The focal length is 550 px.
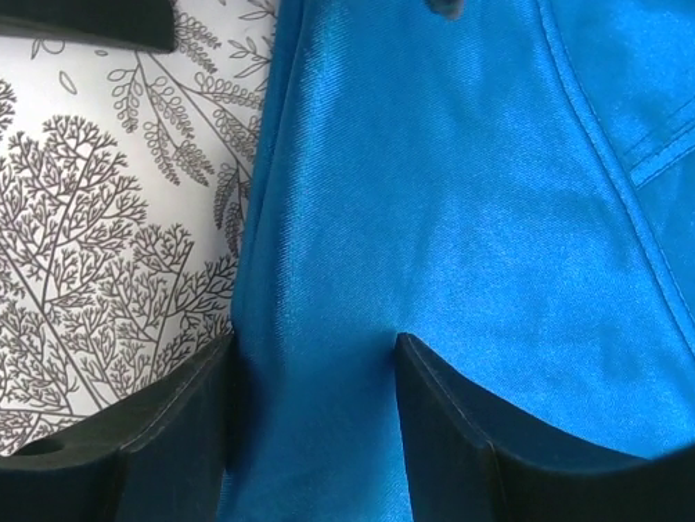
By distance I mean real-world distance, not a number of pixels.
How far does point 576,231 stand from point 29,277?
155mm

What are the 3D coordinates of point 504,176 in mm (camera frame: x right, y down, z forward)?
(45, -24, 158)

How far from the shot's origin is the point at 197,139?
0.147 m

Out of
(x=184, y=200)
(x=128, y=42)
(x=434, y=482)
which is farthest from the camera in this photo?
(x=184, y=200)

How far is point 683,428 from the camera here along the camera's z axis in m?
0.177

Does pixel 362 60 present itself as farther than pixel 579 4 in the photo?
No

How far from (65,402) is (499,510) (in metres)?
0.126

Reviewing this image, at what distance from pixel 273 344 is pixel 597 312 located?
0.100m

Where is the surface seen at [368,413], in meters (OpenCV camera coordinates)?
(0.006, 0.041, 0.147)

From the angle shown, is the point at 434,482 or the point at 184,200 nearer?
the point at 434,482

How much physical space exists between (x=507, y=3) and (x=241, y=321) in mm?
114

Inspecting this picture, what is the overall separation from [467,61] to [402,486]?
119 millimetres

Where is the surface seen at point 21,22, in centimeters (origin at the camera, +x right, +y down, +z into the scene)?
(-6.1, -4.5, 9.9)

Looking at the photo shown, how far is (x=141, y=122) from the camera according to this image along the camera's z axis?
5.68 inches

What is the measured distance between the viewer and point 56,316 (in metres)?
0.143

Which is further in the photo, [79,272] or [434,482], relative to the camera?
[79,272]

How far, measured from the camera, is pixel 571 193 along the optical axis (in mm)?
162

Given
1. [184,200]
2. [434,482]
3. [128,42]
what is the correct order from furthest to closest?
[184,200], [128,42], [434,482]

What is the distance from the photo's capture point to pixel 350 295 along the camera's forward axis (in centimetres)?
14.3

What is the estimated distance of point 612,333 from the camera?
6.67 inches

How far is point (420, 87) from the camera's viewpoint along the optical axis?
14.7 cm

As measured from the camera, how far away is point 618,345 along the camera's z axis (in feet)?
0.558

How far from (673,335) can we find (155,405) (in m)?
0.158
